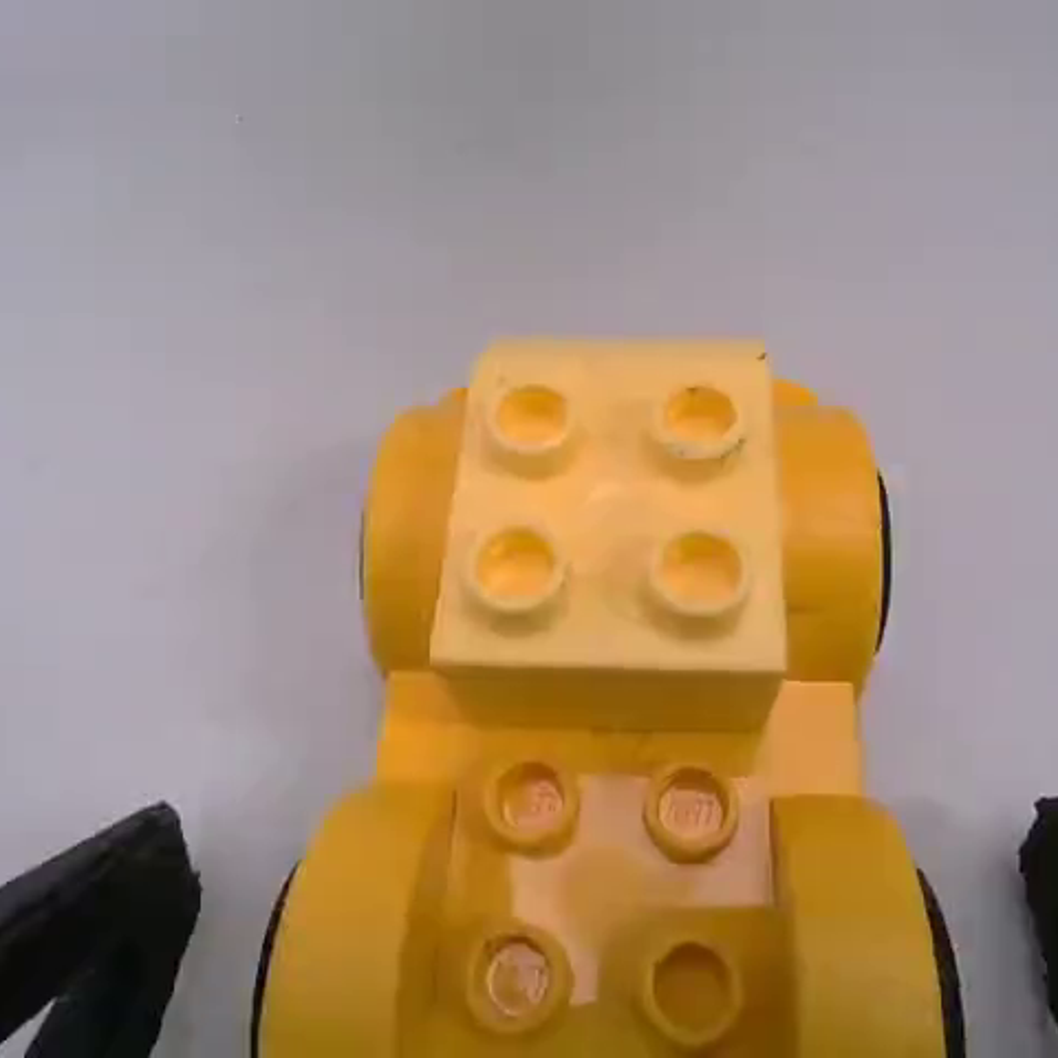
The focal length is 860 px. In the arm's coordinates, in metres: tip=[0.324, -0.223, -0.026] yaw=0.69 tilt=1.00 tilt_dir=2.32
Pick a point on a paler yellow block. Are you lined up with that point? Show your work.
Paler yellow block: pixel (611, 508)
Where the gripper would land if it went straight down: (611, 849)
Offset right in the image ≈ 0.003 m
Offset up in the image ≈ 0.026 m
Image right, in the arm's axes = (cos(yaw), sin(yaw)) = (cos(0.69), sin(0.69)) = (0.771, 0.637)
Image up, in the arm's axes = (-sin(yaw), cos(yaw)) = (-0.637, 0.771)
Move = offset right · image right + offset up · image up = 0.003 · (0.771, 0.637) + 0.026 · (-0.637, 0.771) = (-0.014, 0.022) m
Target = tip + move = (0.324, -0.223) + (-0.014, 0.022) = (0.310, -0.201) m
Length of the move = √((-0.014)² + 0.022²) = 0.026 m
Lined up (within 0.02 m)? 0.026 ≥ 0.02, so no
